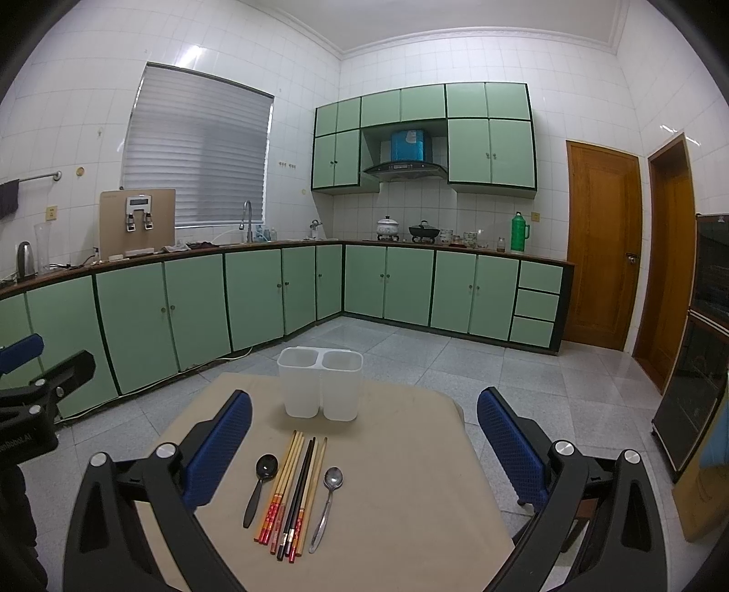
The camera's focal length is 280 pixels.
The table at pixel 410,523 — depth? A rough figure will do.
about 28 centimetres
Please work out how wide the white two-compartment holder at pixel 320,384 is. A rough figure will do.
about 14 centimetres
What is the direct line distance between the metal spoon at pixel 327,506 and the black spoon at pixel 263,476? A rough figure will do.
about 11 centimetres
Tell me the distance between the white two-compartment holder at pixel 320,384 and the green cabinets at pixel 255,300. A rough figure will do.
about 159 centimetres
